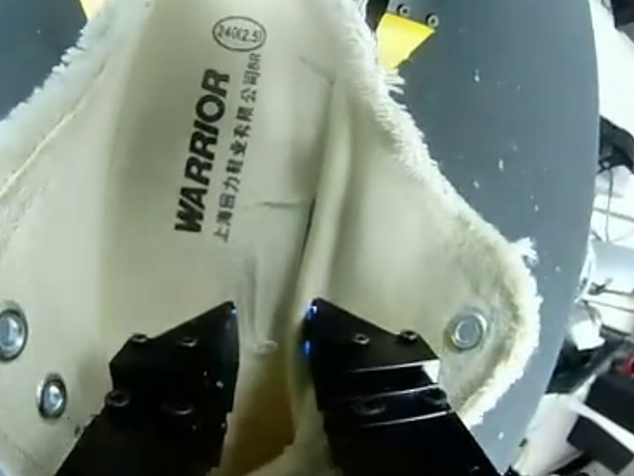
Which is closer to the camera if you compare point column 198, row 206 and point column 442, row 94? Reply in plain English. -> Point column 198, row 206 is closer.
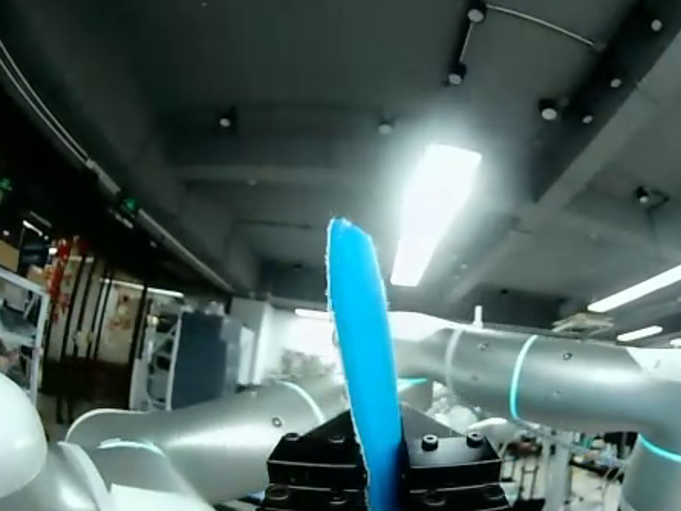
Which is closer to the camera if you compare point column 559, row 201 and point column 438, row 286? Reply in plain English. -> Point column 559, row 201 is closer.
